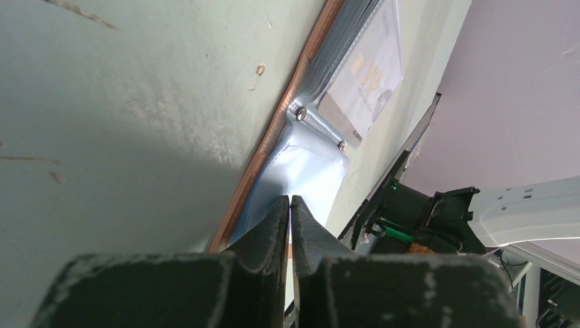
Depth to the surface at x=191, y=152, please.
3.5 inches.

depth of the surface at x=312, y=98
4.7 inches.

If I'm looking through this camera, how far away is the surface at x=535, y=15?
18.9 inches.

